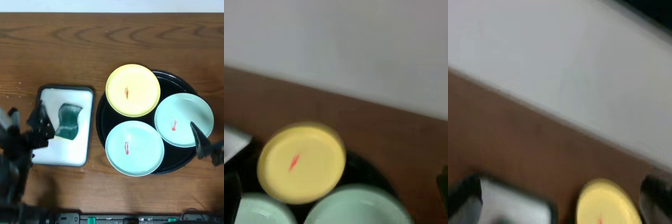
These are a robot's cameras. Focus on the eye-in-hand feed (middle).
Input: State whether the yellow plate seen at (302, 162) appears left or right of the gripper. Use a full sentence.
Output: For alignment with the yellow plate seen at (302, 162), the direction of travel is left.
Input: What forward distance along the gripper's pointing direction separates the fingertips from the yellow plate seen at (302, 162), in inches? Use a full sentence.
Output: The forward distance from the fingertips along the gripper's axis to the yellow plate seen at (302, 162) is 11.3 in.
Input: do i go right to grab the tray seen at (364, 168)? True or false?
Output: True
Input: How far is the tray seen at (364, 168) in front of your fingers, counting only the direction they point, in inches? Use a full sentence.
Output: To be level with the tray seen at (364, 168), the gripper must still advance 11.3 in.
